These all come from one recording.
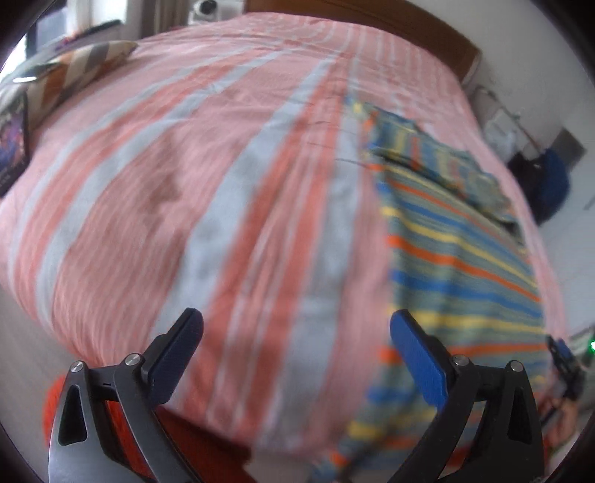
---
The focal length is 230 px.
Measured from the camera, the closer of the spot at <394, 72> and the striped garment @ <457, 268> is the striped garment @ <457, 268>.
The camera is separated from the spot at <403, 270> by 151 mm.
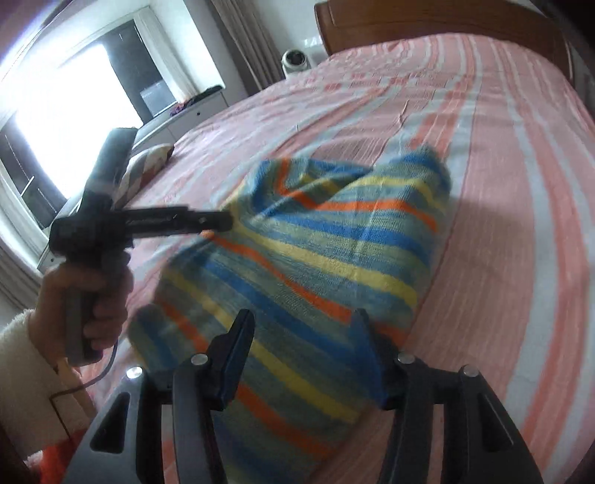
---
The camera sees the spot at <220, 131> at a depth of 547 mm.
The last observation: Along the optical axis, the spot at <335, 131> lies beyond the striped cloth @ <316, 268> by 149 mm.
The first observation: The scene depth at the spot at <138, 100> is 176 mm.
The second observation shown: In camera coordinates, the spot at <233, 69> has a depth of 1563 mm.
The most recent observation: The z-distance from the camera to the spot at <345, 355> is 117 mm.
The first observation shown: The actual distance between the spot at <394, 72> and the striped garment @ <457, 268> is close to 998 mm.
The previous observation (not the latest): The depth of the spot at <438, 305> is 145 mm.
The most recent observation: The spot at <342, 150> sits 266 mm from the camera.
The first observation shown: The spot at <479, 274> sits 177 mm from the camera.
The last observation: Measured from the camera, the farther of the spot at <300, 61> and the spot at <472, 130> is the spot at <300, 61>.
